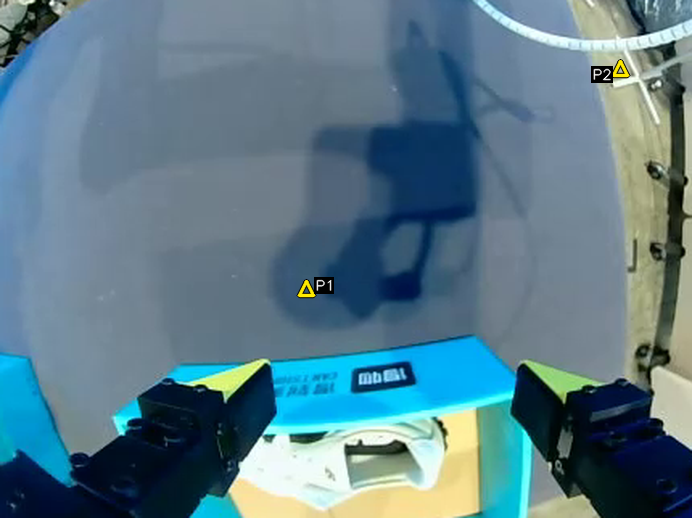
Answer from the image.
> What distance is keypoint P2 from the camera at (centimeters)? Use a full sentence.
Keypoint P2 is at a depth of 99.1 cm.
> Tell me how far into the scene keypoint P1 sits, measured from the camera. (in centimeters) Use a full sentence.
From where the picture was taken, keypoint P1 is about 36.4 cm away.
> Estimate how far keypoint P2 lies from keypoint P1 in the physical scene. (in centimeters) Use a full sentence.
The 3D distance between keypoint P1 and keypoint P2 comes to 168.1 cm.
